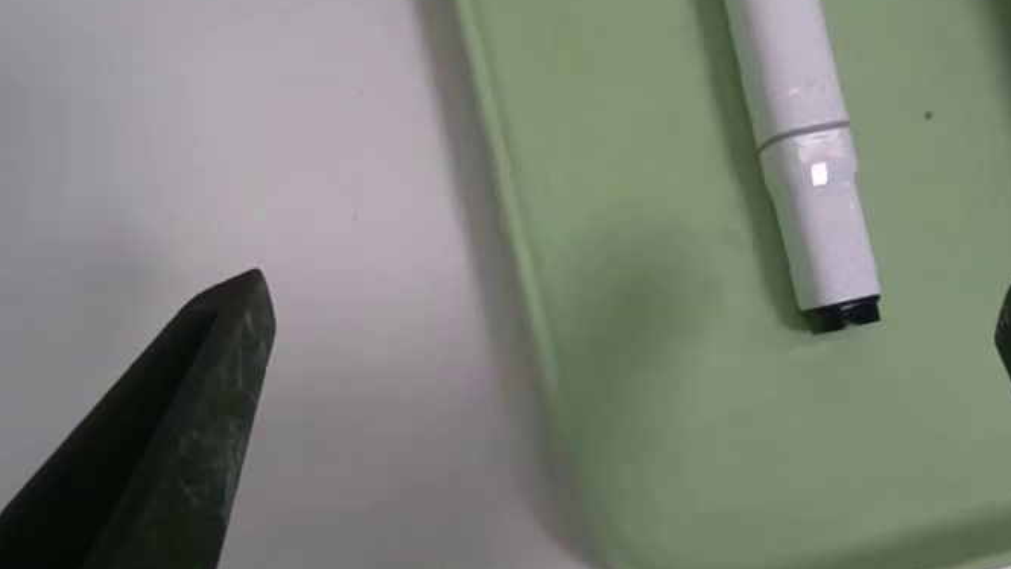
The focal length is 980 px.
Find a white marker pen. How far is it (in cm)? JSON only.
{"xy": [770, 41], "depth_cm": 17.6}
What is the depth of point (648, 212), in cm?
18.6
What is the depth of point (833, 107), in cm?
17.5
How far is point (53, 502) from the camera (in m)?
0.083
